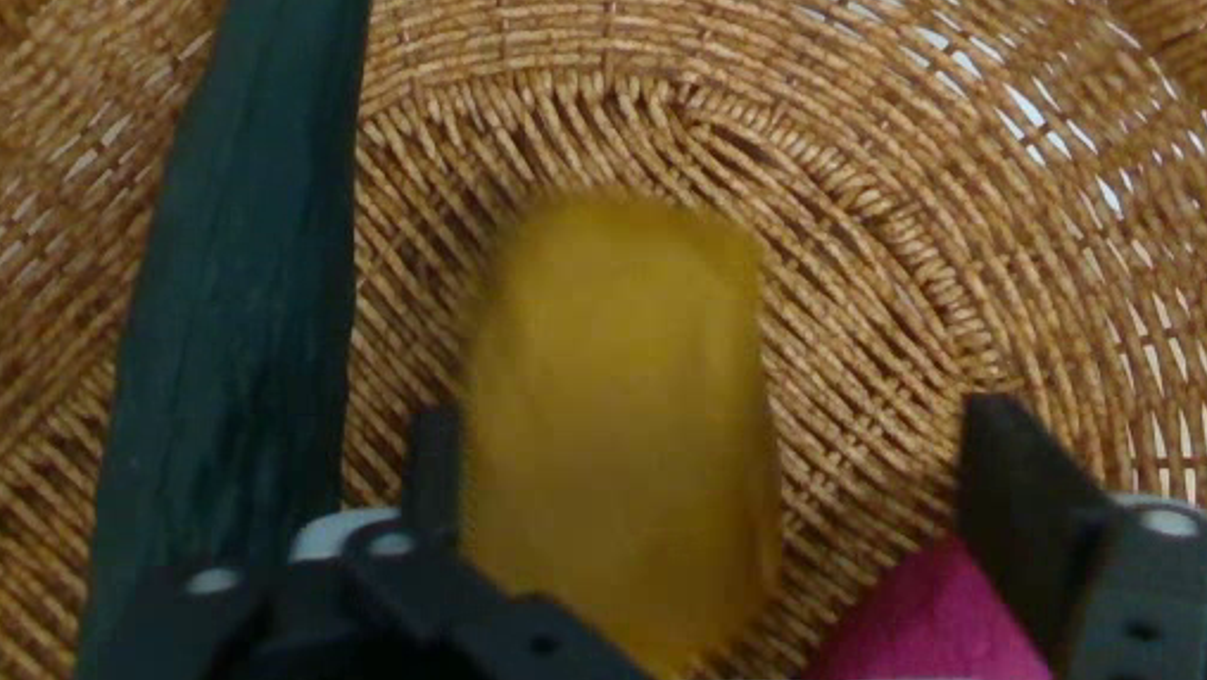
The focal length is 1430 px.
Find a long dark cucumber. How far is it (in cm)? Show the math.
Position in the image: (253, 255)
Edge pixels: (158, 208), (349, 229)
Apparent size = √((349 − 158)² + (229 − 208)²) = 192 px
Real size ≈ 2.8 cm
Depth = focal length × real size / apparent size = 1430 × 2.8 / 192 = 20.9 cm
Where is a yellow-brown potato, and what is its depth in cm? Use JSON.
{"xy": [621, 419], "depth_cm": 26.7}
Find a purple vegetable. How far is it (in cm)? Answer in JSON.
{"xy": [918, 628], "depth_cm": 24.7}
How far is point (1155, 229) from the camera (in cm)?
26.9
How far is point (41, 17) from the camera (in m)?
0.245
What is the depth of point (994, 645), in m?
0.242
